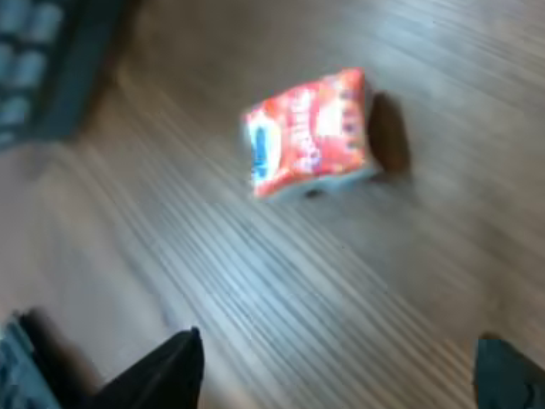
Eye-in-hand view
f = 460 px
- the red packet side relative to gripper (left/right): Left
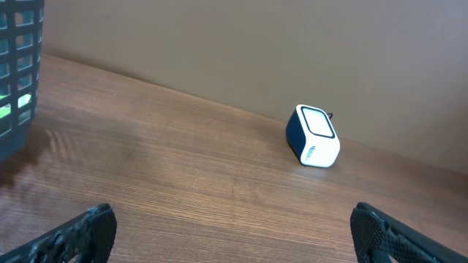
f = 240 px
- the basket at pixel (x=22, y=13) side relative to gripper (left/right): Left
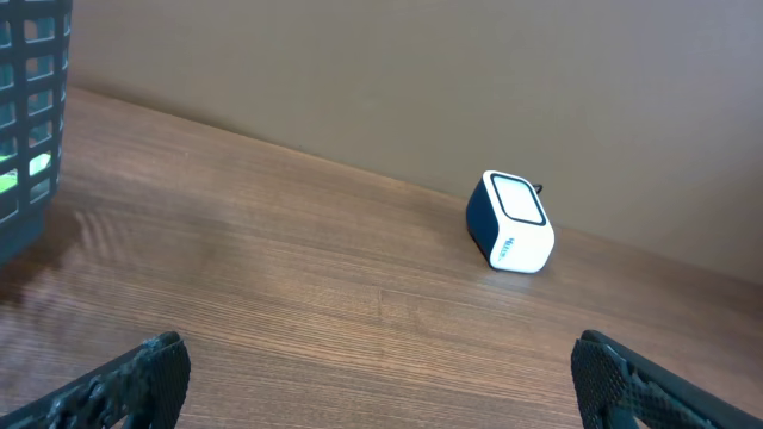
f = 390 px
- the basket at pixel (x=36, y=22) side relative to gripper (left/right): Left
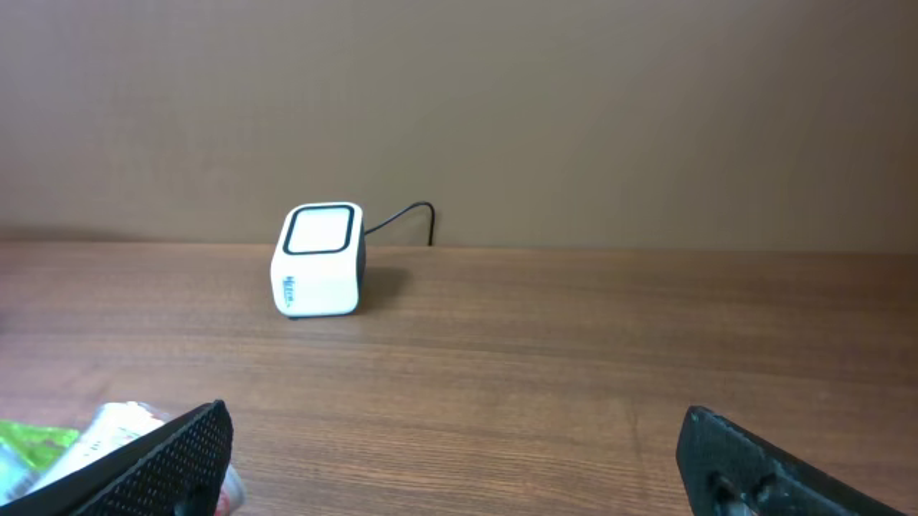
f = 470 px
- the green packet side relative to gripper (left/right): Left
